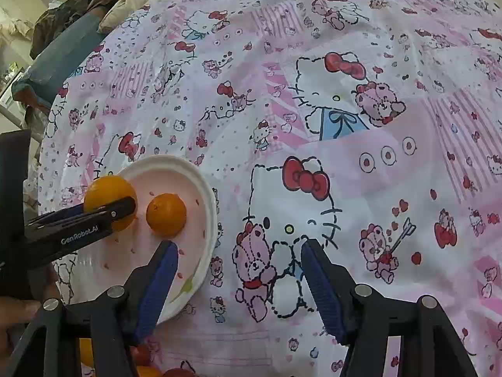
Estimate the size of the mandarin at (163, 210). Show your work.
Real size ≈ 4.4 cm
Edge pixels: (155, 197), (179, 233)
Size in the image = √((179 - 155)² + (233 - 197)²) = 43 px
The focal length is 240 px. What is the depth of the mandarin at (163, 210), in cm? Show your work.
Distance from the camera = focal length · real size / size in the image = 240 · 4.4 / 43 = 24.6 cm
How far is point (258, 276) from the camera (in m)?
0.181
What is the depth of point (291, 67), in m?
0.277
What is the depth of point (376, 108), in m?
0.202
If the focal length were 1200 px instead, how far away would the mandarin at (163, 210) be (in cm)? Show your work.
Distance from the camera = focal length · real size / size in the image = 1200 · 4.4 / 43 = 122.8 cm
